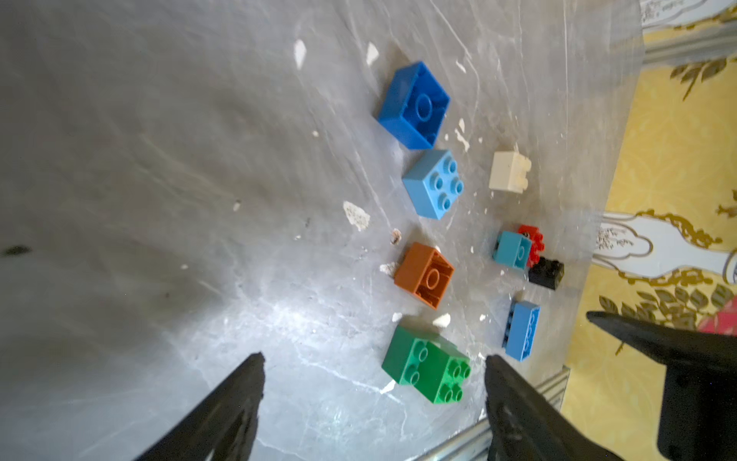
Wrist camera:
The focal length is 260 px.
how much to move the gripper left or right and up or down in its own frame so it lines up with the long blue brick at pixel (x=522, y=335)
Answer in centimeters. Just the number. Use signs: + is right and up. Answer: (18.5, -16.6)
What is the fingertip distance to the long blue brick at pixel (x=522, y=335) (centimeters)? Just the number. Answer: 29.5
